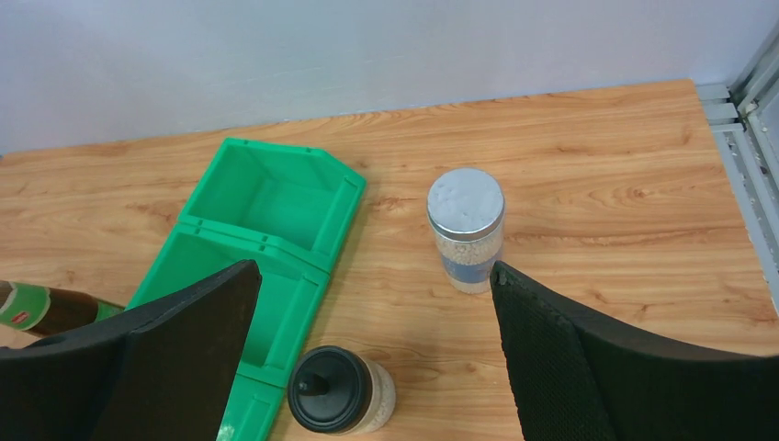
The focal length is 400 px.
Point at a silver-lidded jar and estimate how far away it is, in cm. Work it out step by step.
Position in the image: (466, 201)
Endpoints: (434, 231), (502, 231)
Size in the image = 502 − 434 = 68 px
Physical size ≈ 5.1 cm
Depth = focal length × physical size ÷ size in the image = 400 × 5.1 ÷ 68 = 30.0 cm
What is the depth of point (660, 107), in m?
0.45
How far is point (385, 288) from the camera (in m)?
0.43
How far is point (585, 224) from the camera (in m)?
0.41
